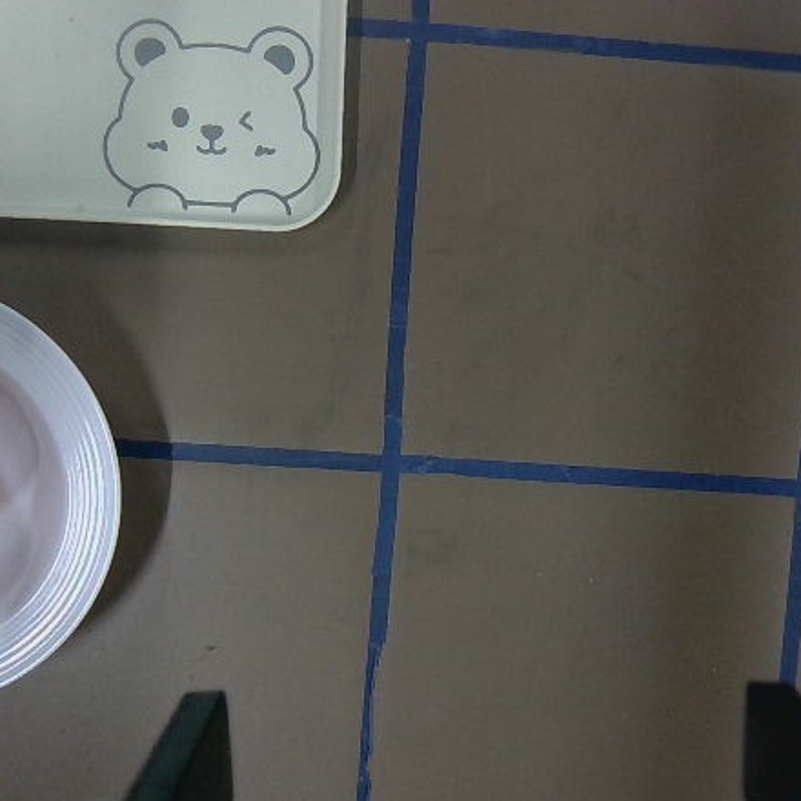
Looking down the gripper's axis, the fingertips are behind the plate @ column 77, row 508 by 0.288 metres.
Moving straight along its axis, the tool tip reaches the level of the tray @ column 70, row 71 after 0.318 metres.
To center on the plate, the arm must translate left.
